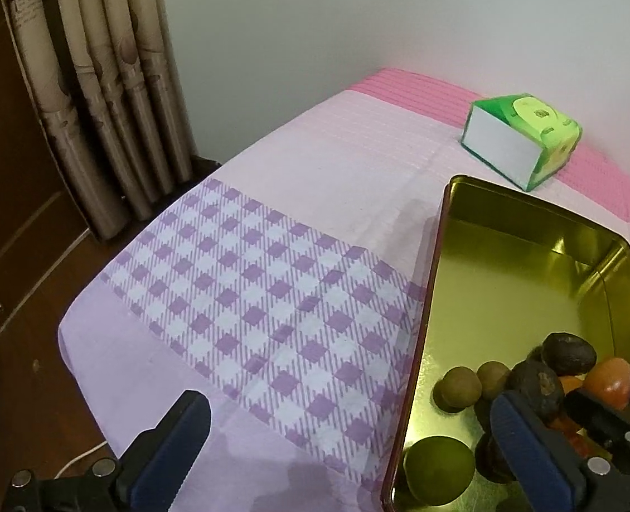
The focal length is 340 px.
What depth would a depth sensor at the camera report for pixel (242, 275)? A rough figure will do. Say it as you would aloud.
Twenty-four centimetres.
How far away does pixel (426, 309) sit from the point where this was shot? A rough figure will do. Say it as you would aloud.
Seventeen centimetres.
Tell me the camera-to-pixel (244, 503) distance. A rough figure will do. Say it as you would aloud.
Fifteen centimetres.
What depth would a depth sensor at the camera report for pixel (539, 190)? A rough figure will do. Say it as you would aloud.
Thirty-one centimetres.
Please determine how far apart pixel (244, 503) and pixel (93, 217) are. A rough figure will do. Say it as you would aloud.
Ninety-nine centimetres.
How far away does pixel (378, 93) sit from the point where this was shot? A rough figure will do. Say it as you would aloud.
Forty-three centimetres.
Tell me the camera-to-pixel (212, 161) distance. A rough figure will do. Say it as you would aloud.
One hundred six centimetres.
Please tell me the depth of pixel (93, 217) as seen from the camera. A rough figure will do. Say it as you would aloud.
Eighty-seven centimetres.
